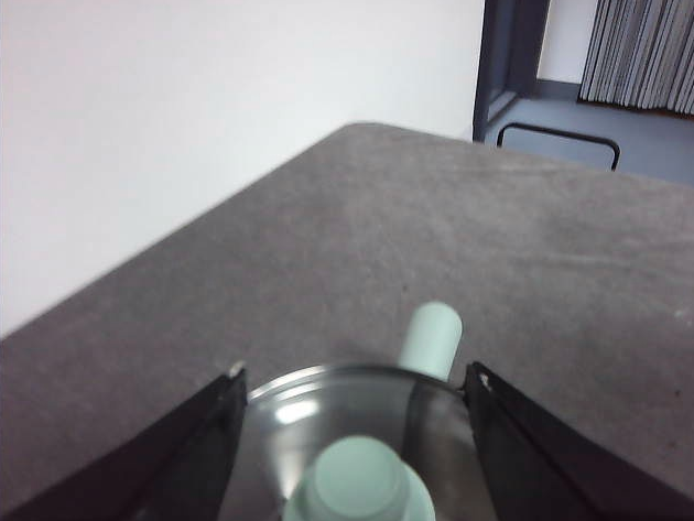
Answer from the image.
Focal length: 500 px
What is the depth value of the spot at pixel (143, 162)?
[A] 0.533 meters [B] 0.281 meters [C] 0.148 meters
[A] 0.533 meters
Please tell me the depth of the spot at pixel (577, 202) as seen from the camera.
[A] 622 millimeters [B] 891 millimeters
[A] 622 millimeters
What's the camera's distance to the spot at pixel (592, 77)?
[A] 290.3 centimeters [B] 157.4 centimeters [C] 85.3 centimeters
[A] 290.3 centimeters
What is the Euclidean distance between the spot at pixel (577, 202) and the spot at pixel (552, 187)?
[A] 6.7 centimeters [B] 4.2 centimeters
[B] 4.2 centimeters
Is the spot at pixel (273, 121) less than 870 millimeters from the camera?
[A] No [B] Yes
[B] Yes
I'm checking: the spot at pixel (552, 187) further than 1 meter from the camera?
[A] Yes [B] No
[B] No
